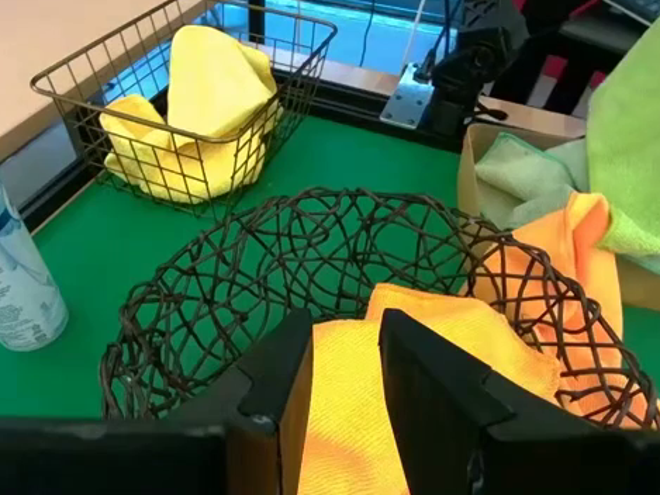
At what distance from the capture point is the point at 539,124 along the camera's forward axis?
25.60 inches

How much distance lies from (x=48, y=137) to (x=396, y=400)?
61.8 centimetres

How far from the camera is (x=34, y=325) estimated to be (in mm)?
334

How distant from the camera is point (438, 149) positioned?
2.005 ft

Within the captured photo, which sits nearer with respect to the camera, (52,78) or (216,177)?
(216,177)

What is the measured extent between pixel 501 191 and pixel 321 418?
15.55 inches

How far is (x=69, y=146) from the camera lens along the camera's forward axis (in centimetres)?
54.1

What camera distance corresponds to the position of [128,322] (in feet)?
0.839

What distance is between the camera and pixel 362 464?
21.7 cm

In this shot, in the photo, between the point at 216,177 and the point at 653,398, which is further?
the point at 216,177

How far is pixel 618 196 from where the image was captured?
0.410 meters

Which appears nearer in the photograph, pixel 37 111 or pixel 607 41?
pixel 37 111

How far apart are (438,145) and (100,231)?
0.425m

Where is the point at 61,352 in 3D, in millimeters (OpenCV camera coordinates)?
(-221, 86, 354)

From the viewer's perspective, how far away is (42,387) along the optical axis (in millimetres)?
332

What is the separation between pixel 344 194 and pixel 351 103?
1.135 feet

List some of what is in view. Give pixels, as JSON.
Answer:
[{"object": "round black wire-mesh bowl", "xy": [258, 260]}, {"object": "orange towel", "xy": [442, 331]}, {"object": "square wire basket", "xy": [175, 113]}]

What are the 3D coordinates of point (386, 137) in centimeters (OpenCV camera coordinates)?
(7.3, -14.7, 61.8)
